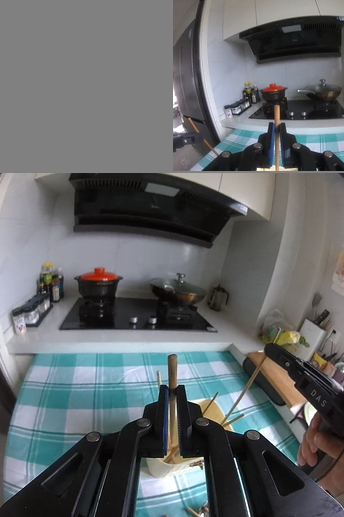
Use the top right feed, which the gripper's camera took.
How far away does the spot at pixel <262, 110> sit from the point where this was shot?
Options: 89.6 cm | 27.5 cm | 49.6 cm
89.6 cm
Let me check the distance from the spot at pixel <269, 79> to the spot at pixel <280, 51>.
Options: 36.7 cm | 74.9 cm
36.7 cm
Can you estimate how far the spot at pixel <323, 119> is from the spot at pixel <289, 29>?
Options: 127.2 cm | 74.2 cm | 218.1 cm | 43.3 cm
74.2 cm
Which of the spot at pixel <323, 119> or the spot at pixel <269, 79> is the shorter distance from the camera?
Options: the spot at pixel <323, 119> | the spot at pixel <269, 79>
the spot at pixel <323, 119>
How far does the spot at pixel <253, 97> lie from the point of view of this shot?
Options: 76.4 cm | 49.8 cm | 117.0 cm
117.0 cm
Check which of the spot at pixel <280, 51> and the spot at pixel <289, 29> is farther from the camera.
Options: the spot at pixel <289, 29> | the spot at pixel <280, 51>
the spot at pixel <280, 51>
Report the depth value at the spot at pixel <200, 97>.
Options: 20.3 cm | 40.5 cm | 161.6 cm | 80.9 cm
80.9 cm
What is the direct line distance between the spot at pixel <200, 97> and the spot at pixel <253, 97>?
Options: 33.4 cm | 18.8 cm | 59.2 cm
59.2 cm
